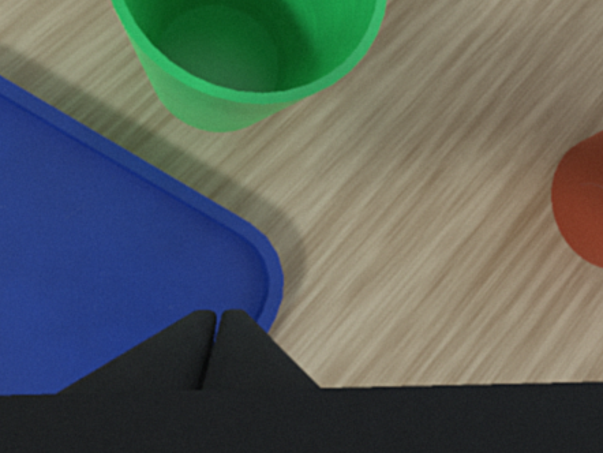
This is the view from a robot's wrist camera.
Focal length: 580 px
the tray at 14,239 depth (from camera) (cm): 20
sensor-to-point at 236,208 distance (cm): 23
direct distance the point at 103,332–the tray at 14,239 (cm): 5
